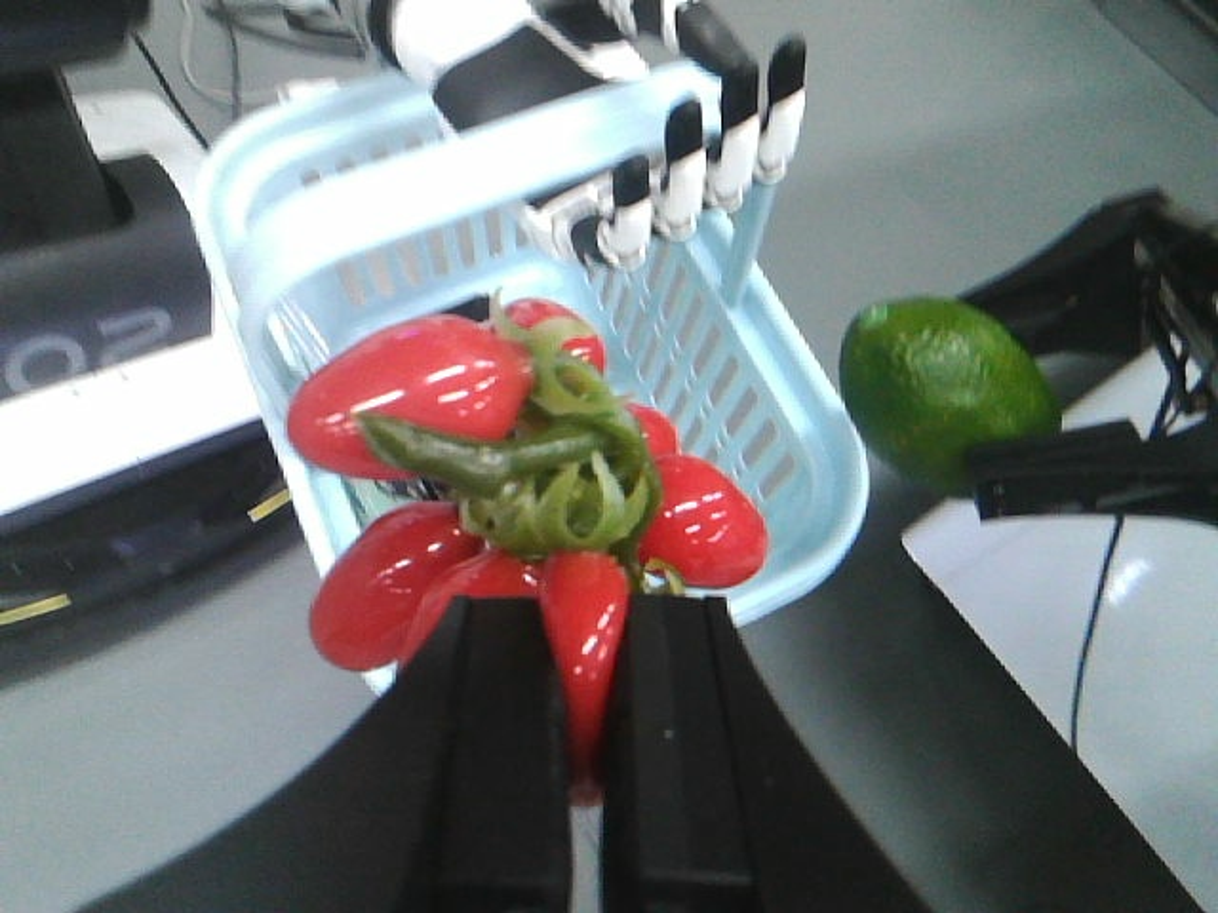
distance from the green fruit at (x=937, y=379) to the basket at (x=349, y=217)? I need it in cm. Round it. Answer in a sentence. In the real scene, the green fruit at (x=937, y=379) and the basket at (x=349, y=217) are separated by 20 cm, point to point.
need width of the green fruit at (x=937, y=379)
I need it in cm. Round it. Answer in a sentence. The estimated width of the green fruit at (x=937, y=379) is 6 cm.
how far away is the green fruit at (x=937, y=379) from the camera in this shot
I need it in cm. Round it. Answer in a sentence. Along the camera's viewing axis, the green fruit at (x=937, y=379) is 31 cm out.
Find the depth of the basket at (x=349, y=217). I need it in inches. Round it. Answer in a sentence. Along the camera's viewing axis, the basket at (x=349, y=217) is 12 in out.
